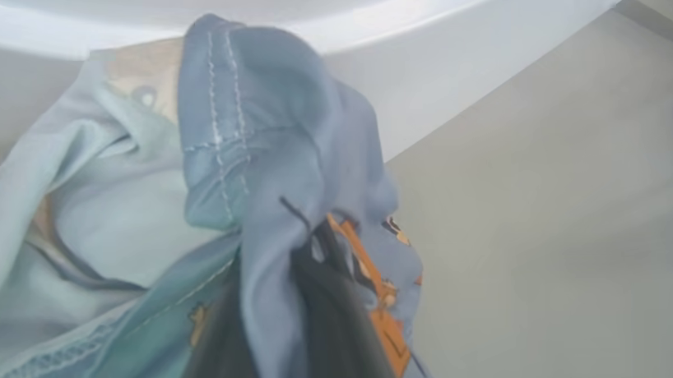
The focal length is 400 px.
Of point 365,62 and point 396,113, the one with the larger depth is point 396,113.
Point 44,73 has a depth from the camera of 19.2 cm.
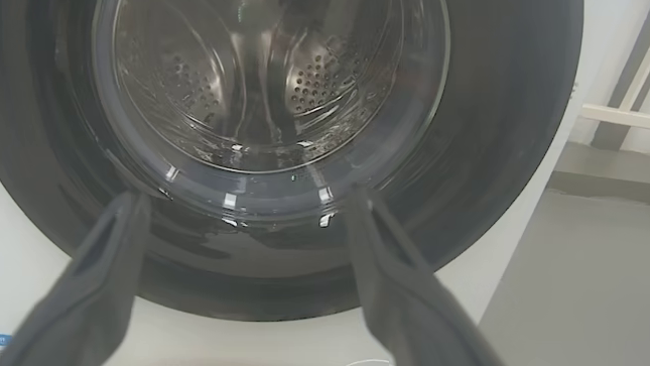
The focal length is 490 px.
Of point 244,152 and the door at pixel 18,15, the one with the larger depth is point 244,152.
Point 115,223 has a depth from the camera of 8.9 cm.
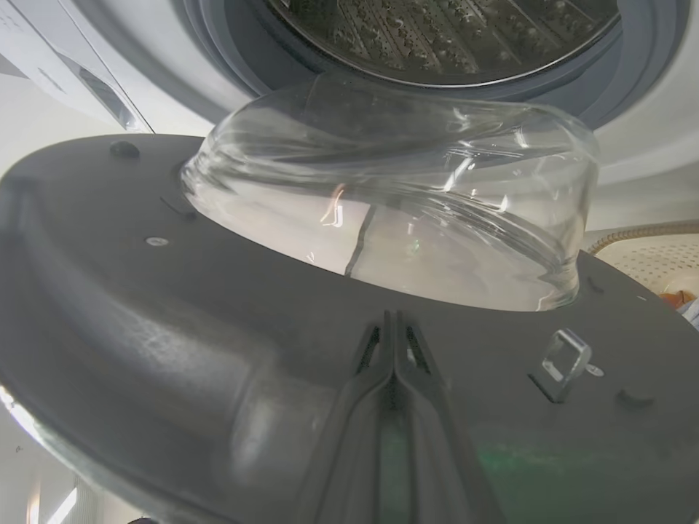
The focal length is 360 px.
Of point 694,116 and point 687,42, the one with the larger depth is point 694,116.
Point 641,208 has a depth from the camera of 42.4 cm.
